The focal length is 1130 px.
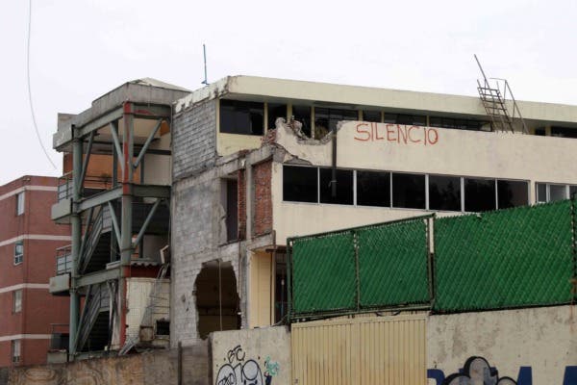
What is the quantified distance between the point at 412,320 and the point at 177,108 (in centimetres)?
2456

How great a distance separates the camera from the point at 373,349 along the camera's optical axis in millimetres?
20641

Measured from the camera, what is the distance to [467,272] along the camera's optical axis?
62.1 ft

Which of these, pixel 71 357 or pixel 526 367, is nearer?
pixel 526 367

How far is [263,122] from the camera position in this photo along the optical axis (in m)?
41.4

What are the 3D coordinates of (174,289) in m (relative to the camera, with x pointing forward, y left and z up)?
(42.19, 4.27, -3.62)

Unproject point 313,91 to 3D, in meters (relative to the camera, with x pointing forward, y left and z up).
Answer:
(41.66, -0.94, 3.72)

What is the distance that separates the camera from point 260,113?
136 ft

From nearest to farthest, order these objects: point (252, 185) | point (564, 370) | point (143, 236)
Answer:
1. point (564, 370)
2. point (252, 185)
3. point (143, 236)

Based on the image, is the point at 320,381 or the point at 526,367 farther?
the point at 320,381

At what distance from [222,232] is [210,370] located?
513 inches

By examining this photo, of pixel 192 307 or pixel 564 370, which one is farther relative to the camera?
pixel 192 307

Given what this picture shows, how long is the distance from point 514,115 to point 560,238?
28851mm

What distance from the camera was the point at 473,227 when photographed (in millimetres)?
18953

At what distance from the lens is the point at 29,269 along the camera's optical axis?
217 feet

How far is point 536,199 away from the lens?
129ft

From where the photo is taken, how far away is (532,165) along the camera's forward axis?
129 ft

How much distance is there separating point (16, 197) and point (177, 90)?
2701cm

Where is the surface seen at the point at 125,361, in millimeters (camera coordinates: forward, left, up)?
(29797, 4315, -4468)

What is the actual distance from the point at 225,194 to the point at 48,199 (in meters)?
29.8

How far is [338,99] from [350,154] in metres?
5.39

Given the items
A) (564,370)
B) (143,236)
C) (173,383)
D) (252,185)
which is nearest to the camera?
(564,370)

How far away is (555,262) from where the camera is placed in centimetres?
1730
